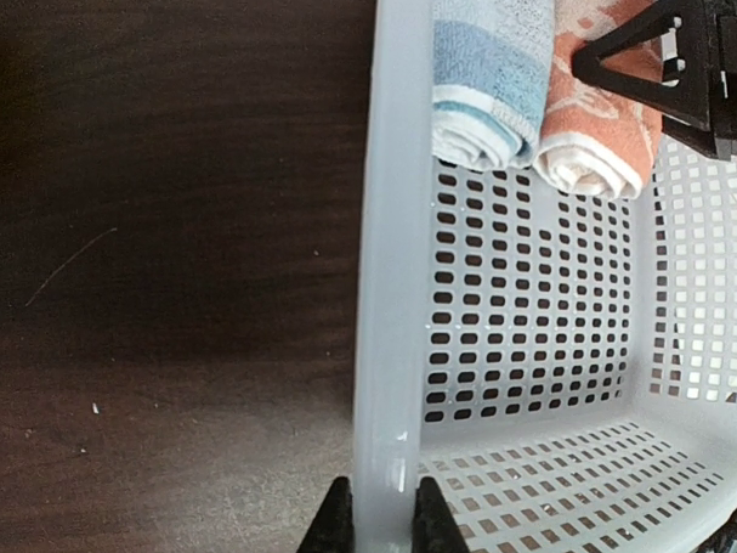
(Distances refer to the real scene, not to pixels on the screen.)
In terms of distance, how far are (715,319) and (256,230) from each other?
0.852 ft

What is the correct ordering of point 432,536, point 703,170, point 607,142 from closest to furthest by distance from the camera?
point 432,536 → point 607,142 → point 703,170

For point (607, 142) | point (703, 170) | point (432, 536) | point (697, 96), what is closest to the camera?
point (432, 536)

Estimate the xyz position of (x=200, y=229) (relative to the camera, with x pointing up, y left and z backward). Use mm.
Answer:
(20, 70, -161)

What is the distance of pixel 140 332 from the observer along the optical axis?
150mm

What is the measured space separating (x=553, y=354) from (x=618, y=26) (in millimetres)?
178

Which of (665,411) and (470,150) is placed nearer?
(470,150)

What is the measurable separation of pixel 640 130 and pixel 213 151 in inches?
7.83

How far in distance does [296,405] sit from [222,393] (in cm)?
3.3

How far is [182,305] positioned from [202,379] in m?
0.032

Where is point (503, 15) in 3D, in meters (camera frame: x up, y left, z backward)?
(0.103, -0.052, -0.132)

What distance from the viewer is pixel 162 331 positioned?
15.4 cm

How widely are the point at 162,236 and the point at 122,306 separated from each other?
34 millimetres

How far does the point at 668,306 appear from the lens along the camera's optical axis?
0.211m

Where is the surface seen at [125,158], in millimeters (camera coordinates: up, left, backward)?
(51, 105, -150)

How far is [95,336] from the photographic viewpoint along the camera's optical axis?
0.472ft

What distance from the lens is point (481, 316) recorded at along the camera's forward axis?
18.8 centimetres

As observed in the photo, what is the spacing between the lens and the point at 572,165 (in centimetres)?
17.1

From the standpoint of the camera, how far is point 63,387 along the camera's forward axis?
0.450 feet

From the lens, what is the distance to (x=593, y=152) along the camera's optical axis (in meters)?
0.158

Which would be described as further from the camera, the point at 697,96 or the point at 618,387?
the point at 618,387

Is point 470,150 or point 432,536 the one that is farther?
point 470,150

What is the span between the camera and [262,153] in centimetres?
17.0
